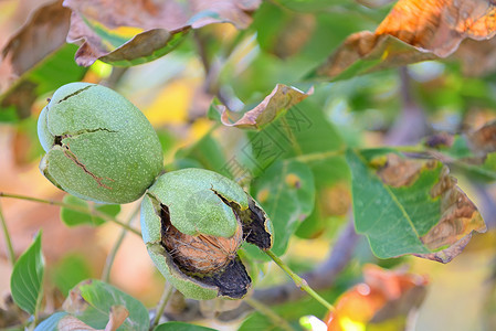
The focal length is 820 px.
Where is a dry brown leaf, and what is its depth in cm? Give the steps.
Pixel: (370, 54)
Edges: (317, 68), (433, 54)
Apparent size = √((433 − 317)² + (68 − 54)²) = 117 px
Actual size ≈ 4.7 cm
Depth = focal length × actual size ÷ apparent size = 820 × 4.7 ÷ 117 = 32.9 cm
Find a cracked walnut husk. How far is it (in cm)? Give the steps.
Pixel: (202, 232)
Edges: (167, 173), (241, 297)
Apparent size = √((241 − 167)² + (297 − 173)²) = 144 px
Actual size ≈ 5.0 cm
Depth = focal length × actual size ÷ apparent size = 820 × 5.0 ÷ 144 = 28.5 cm
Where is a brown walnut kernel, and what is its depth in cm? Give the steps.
Pixel: (199, 247)
Edges: (161, 237), (235, 257)
Apparent size = √((235 − 161)² + (257 − 237)²) = 77 px
Actual size ≈ 2.6 cm
Depth = focal length × actual size ÷ apparent size = 820 × 2.6 ÷ 77 = 27.7 cm
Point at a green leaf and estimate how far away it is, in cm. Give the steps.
Pixel: (410, 207)
Edges: (351, 173), (470, 237)
Apparent size = √((470 − 351)² + (237 − 173)²) = 135 px
Actual size ≈ 5.5 cm
Depth = focal length × actual size ÷ apparent size = 820 × 5.5 ÷ 135 = 33.4 cm
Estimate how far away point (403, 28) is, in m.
0.33
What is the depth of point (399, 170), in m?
0.35
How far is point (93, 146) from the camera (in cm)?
28.1
